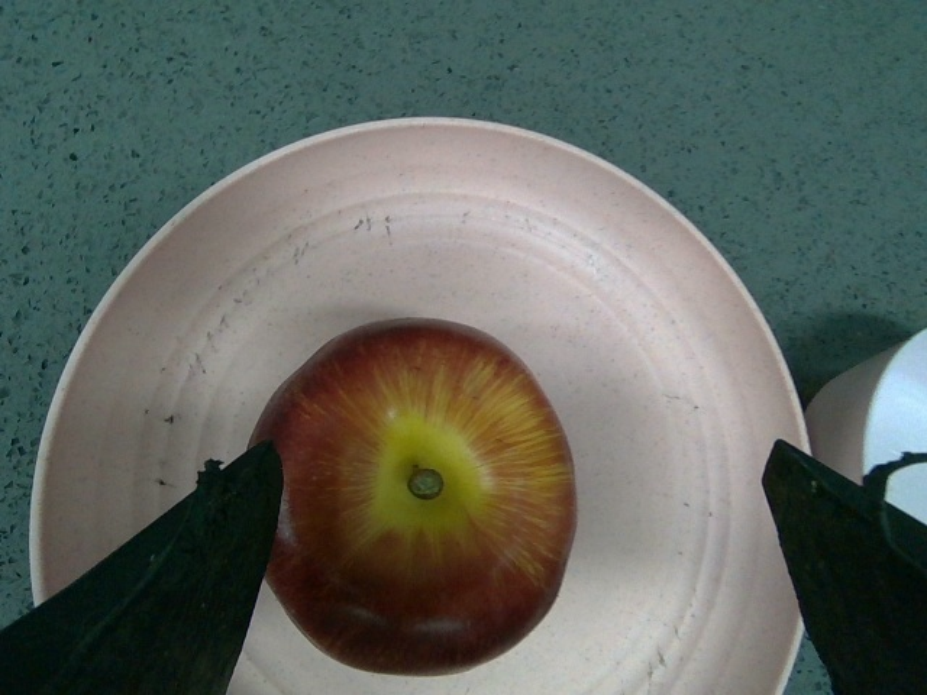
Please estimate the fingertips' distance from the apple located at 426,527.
2.4cm.
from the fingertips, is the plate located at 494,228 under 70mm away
No
